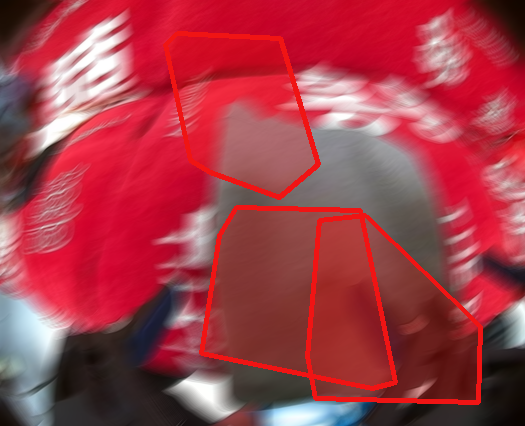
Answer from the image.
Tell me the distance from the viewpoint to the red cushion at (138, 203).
It's 210 mm away.

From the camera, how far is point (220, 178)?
Roughly 159 mm.

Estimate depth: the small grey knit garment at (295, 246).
135 mm.

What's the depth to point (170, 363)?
Estimated at 169 mm.

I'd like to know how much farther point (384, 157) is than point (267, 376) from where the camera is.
About 58 mm.

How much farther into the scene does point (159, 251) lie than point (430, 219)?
Depth difference is 49 mm.

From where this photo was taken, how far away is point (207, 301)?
Close to 168 mm.

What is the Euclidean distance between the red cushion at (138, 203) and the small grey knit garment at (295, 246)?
Close to 193 mm.

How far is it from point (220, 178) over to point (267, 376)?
Roughly 152 mm in a straight line.

